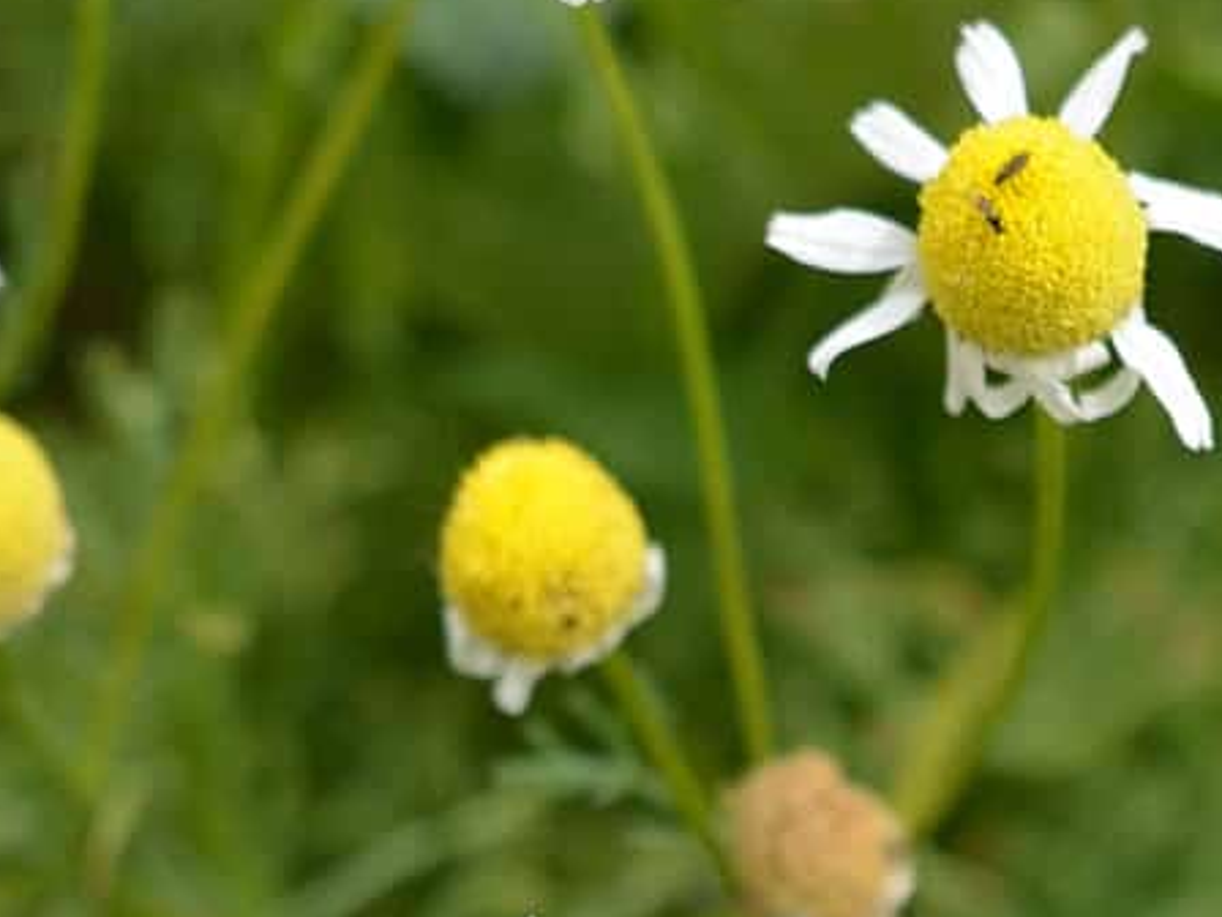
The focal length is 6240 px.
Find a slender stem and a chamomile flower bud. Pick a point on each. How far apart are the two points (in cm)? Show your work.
Slender stem: at (241, 367), depth ≈ 27.1 cm
Chamomile flower bud: at (544, 566), depth ≈ 25.0 cm
Difference across the image ≈ 1.7 cm
Depth difference = 27.1 - 25.0 = 2.1 cm
Distance = sqrt(difference across the image^2 + depth difference^2) = sqrt(1.7^2 + 2.1^2) = 2.7 cm
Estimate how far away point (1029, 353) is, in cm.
24.0
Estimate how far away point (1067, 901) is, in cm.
34.0
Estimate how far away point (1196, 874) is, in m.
0.346
